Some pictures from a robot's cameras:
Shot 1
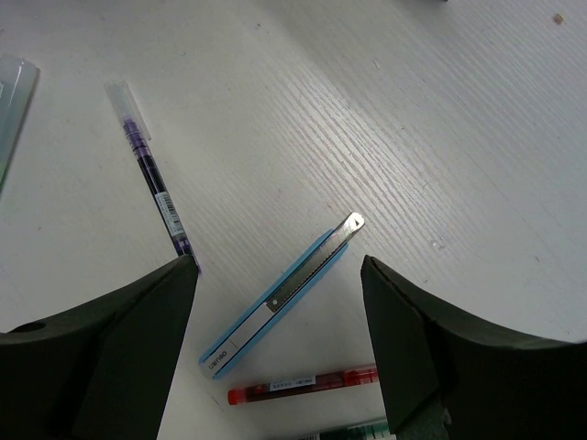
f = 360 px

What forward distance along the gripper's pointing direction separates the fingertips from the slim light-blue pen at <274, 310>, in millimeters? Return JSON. {"answer_mm": 21}
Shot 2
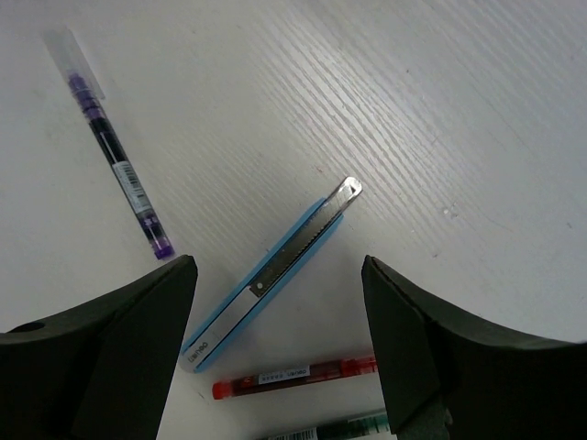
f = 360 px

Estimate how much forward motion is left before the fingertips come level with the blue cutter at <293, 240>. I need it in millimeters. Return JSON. {"answer_mm": 36}
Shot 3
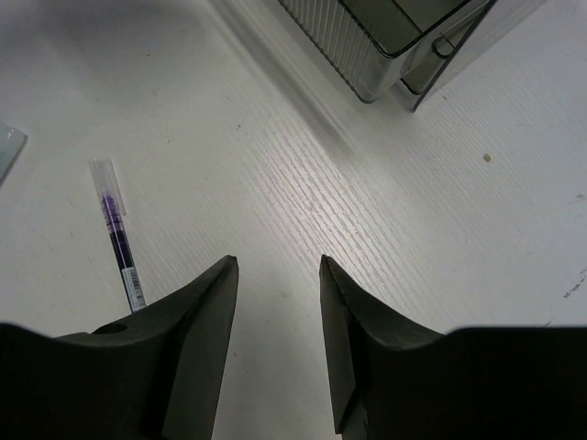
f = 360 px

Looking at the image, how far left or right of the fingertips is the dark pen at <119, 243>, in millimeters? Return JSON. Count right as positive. {"right_mm": -116}
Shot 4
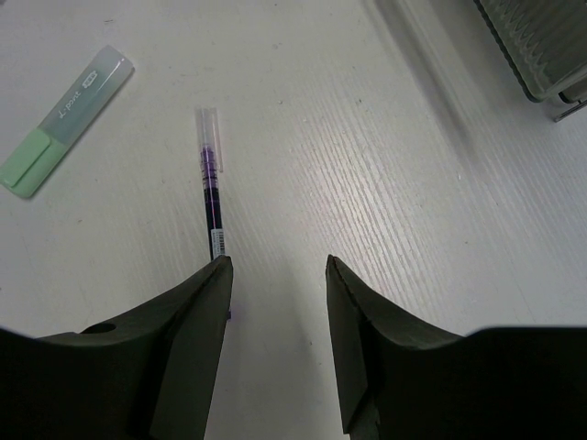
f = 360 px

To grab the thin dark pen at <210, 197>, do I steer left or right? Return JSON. {"answer": "left"}
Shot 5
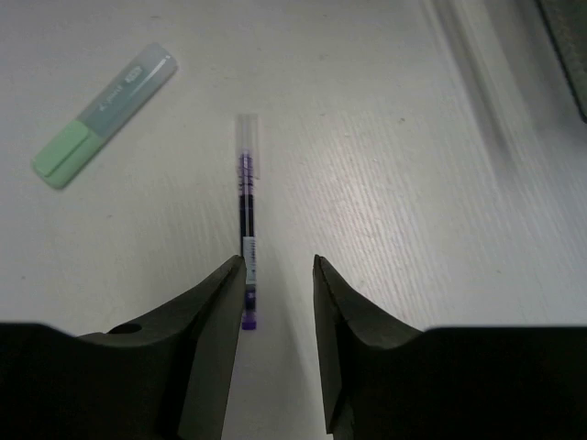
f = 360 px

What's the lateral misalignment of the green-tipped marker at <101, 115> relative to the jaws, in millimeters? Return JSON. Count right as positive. {"right_mm": -120}
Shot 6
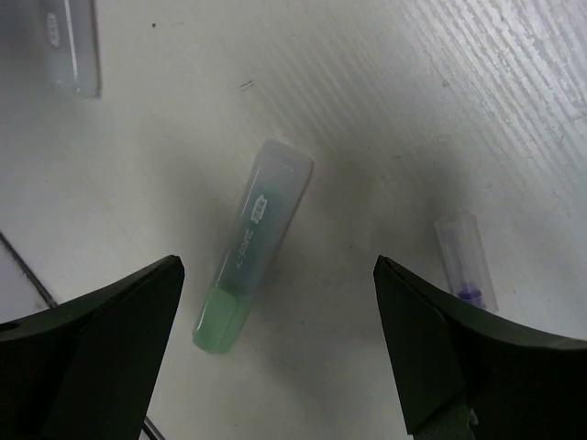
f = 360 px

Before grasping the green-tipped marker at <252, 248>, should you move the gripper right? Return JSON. {"answer": false}
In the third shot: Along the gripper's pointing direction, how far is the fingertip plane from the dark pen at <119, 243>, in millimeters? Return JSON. {"answer_mm": 65}
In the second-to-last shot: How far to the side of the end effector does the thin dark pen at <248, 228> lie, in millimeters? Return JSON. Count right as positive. {"right_mm": -24}
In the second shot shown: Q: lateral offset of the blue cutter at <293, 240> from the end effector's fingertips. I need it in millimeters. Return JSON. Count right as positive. {"right_mm": 6}
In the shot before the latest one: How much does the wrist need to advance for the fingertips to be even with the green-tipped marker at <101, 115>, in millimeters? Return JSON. {"answer_mm": 121}
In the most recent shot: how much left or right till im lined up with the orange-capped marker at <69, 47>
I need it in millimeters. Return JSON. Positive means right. {"right_mm": -95}
